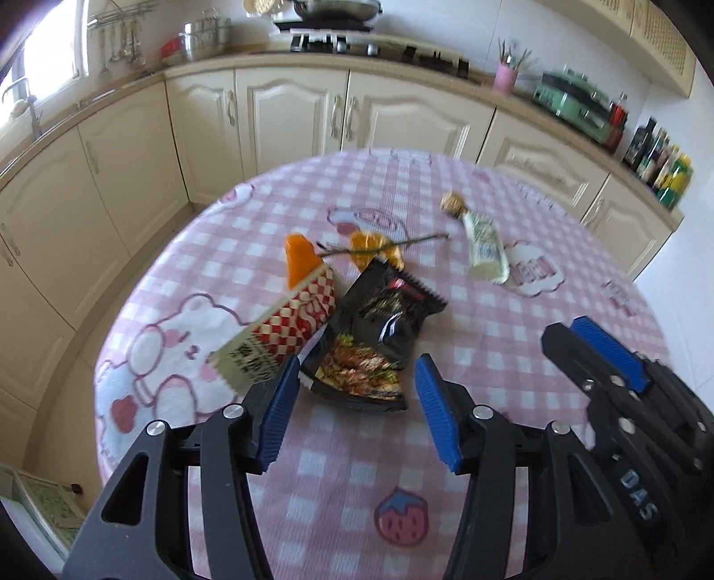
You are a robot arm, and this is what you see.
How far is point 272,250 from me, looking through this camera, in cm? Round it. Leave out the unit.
19
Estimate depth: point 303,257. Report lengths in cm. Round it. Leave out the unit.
14
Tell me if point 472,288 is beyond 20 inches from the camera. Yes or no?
No
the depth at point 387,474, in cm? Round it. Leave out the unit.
11
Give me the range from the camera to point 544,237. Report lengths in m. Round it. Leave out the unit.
0.25
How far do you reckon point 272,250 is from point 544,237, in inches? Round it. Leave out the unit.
11
